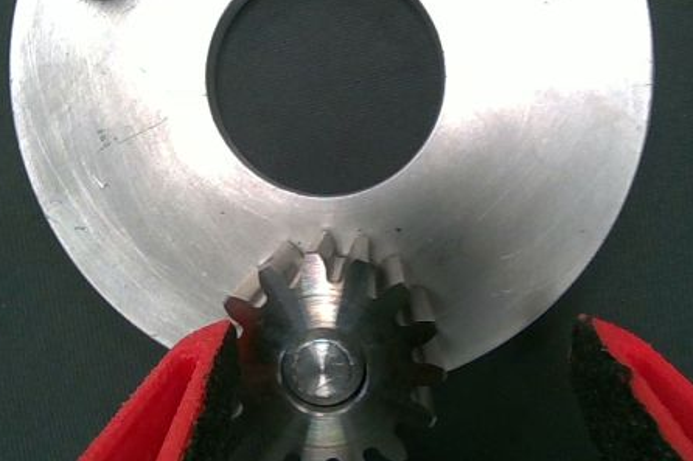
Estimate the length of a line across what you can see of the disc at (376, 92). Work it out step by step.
Real size ≈ 13.5 cm
Endpoints: (13, 92), (650, 92)
Size in the image = 650 − 13 = 637 px
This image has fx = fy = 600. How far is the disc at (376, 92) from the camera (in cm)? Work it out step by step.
Distance = focal length × real size ÷ size in the image = 600 × 13.5 ÷ 637 = 12.7 cm
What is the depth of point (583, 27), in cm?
12.3
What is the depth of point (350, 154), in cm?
13.2
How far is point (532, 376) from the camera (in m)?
0.136
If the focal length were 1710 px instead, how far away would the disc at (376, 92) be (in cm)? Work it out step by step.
Distance = focal length × real size ÷ size in the image = 1710 × 13.5 ÷ 637 = 36.2 cm
